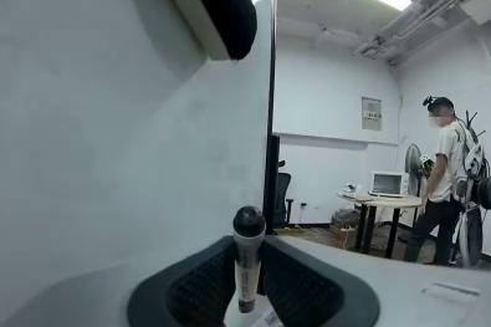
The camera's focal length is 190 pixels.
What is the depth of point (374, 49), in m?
2.698
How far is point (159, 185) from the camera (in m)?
0.109
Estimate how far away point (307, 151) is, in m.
2.822
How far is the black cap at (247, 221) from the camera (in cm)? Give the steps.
Actual size ≈ 1.7 cm
Edges: (233, 221), (264, 221)
Apparent size = 264 - 233 = 31 px
Depth = focal length · actual size / apparent size = 190 · 1.7 / 31 = 10.4 cm
